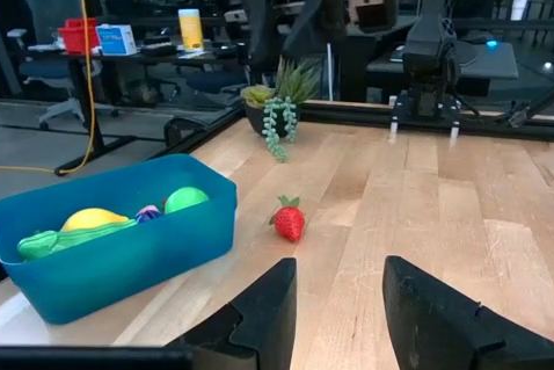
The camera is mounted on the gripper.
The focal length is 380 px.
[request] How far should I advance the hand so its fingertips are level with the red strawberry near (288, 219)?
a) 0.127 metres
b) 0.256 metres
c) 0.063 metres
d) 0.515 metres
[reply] b)
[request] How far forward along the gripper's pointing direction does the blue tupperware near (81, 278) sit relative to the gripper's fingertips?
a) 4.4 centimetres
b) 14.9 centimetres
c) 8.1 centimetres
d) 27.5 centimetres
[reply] b)
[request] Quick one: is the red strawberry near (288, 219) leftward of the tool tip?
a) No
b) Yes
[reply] b)
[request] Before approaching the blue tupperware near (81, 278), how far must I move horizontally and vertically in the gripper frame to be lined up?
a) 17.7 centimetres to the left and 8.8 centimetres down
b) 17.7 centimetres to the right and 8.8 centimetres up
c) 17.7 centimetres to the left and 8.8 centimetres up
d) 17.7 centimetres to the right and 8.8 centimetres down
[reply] a)
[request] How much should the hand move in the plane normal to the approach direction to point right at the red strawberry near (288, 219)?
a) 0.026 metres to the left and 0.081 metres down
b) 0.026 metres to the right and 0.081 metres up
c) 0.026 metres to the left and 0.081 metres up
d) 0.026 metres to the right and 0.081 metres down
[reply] a)
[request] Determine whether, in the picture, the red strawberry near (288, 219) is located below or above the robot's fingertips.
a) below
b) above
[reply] b)
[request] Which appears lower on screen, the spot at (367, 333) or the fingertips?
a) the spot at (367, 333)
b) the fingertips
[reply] a)
